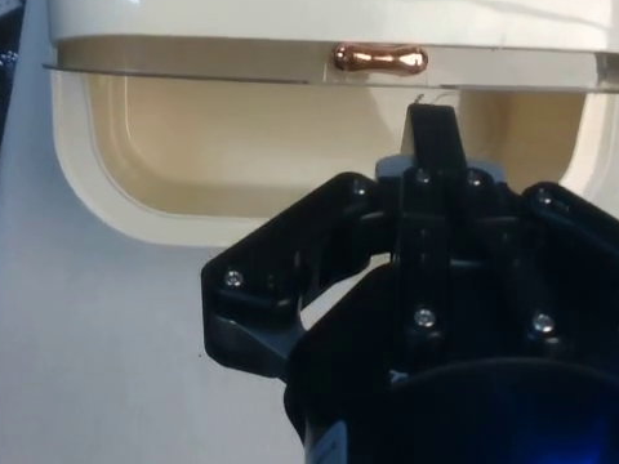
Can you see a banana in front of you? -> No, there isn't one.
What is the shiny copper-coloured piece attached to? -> The lid of the cream container.
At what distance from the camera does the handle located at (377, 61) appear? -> About 14.4 inches
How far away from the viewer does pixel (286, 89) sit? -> About 24.7 inches
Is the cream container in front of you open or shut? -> It is partly open, with its inside showing.
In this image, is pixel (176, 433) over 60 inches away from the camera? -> No
